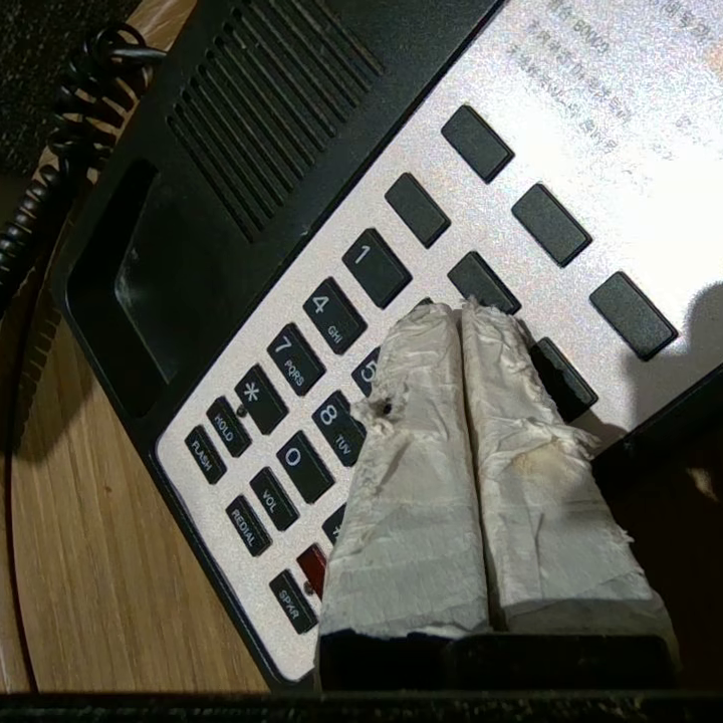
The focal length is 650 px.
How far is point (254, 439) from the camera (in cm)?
16.0
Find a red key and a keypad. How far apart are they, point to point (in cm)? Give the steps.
Red key: at (310, 558), depth ~ 15.1 cm
Keypad: at (292, 354), depth ~ 15.0 cm
Offset across the image ~ 4.7 cm
Depth offset = 15.1 - 15.0 = 0.1 cm
Distance = sqrt(offset across the image**2 + depth offset**2) = sqrt(4.7**2 + 0.1**2) = 4.7 cm
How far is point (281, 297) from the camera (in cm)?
15.2
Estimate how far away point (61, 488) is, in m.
0.26
